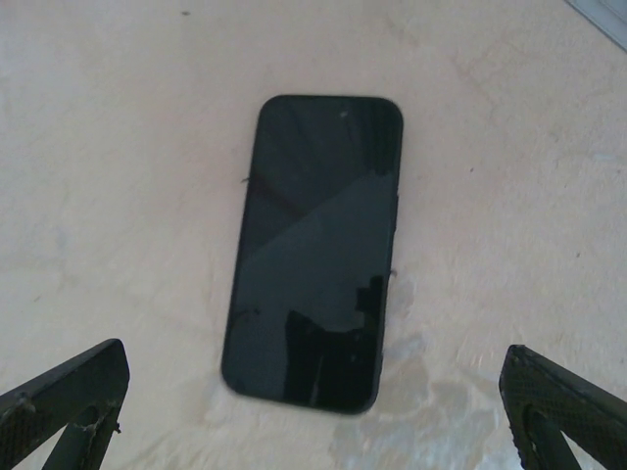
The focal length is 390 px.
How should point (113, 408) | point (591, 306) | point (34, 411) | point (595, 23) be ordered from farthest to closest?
point (595, 23), point (591, 306), point (113, 408), point (34, 411)

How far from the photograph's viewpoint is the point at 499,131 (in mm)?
188

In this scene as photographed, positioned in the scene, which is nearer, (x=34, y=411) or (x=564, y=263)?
(x=34, y=411)

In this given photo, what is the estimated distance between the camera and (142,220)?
212 mm

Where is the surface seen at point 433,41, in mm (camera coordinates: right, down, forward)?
(65, -101, 203)

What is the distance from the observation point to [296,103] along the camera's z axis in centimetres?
19.8

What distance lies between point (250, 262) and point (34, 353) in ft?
0.432

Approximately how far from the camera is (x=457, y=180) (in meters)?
0.187

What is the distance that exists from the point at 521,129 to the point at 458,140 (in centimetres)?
3.0

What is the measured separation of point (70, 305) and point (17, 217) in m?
0.067

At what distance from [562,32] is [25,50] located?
0.318 meters

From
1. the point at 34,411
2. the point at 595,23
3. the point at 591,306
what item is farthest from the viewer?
the point at 595,23

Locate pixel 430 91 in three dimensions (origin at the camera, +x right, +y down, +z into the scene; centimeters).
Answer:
(6.1, -7.3, 19.8)

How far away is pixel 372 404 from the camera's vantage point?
173mm

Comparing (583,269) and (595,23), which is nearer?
(583,269)

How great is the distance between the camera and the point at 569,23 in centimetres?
19.2

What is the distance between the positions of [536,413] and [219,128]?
0.192 m

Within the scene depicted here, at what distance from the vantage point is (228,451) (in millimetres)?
182

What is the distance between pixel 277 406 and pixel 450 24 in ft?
0.700

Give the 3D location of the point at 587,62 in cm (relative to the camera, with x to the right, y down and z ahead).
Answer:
(13.5, -8.3, 18.7)

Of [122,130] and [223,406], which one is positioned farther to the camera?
[122,130]

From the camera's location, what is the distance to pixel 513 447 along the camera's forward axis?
16.3 centimetres

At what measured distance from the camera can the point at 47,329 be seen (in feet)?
0.685
